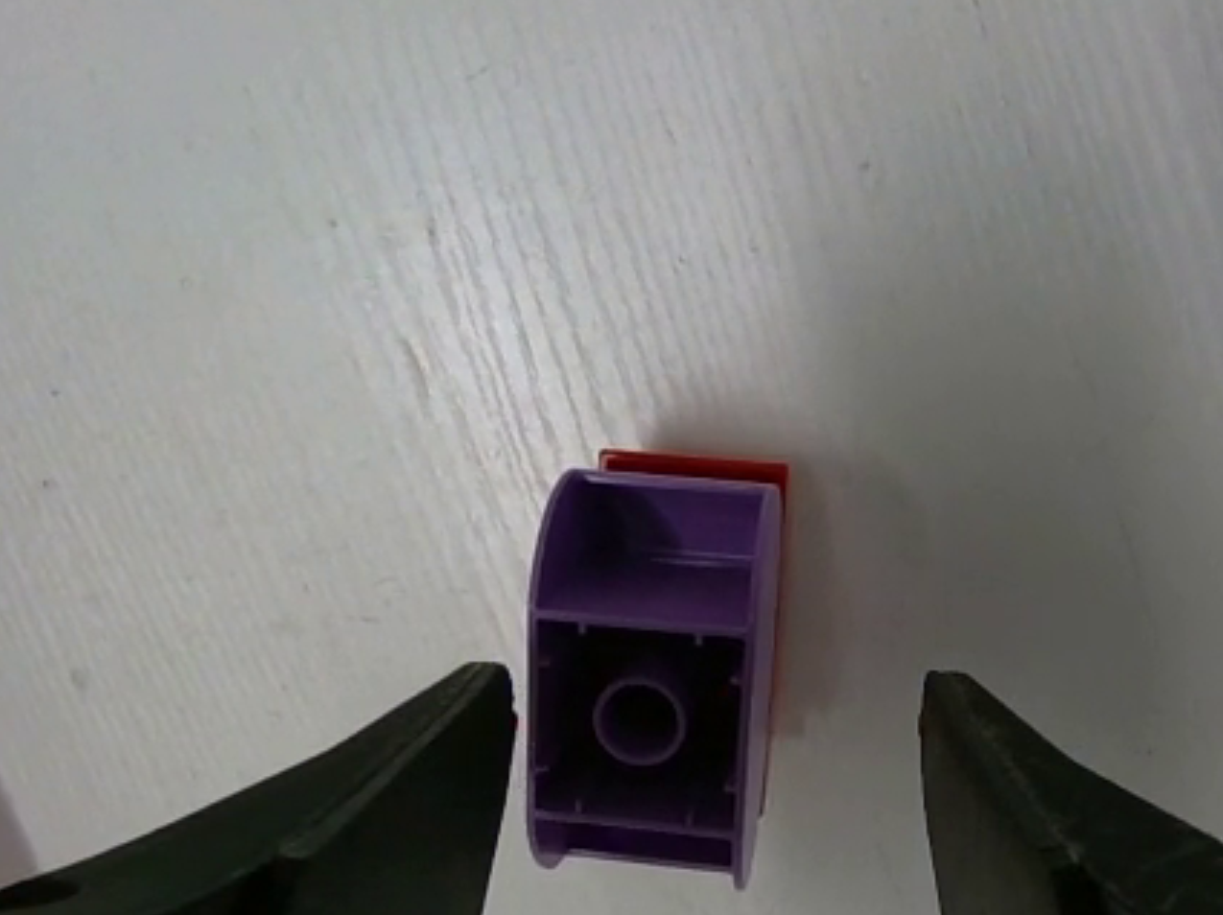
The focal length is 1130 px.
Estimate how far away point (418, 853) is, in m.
0.112
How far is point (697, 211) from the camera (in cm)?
20.1
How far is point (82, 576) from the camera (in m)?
0.231
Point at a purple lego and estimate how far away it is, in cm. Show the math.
Location: (654, 579)
Opposite edges: (635, 859), (663, 475)
Span in pixels = √((663 - 635)² + (859 - 475)²) = 385 px
True span ≈ 5.8 cm
Distance = focal length × true span / span in pixels = 1130 × 5.8 / 385 = 17.0 cm
